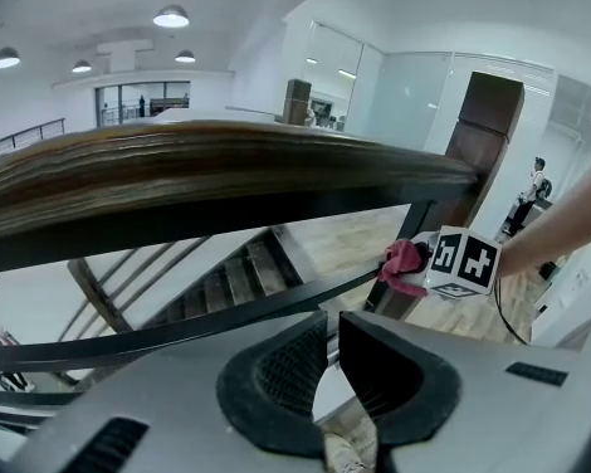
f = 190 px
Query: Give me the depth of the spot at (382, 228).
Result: 2.19 meters.
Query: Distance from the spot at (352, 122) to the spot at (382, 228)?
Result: 2.01 meters.
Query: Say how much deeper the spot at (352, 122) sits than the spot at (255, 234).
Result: 0.90 meters.
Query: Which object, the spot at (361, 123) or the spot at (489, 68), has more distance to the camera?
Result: The spot at (361, 123).
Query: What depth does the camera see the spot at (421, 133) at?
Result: 2.08 meters.
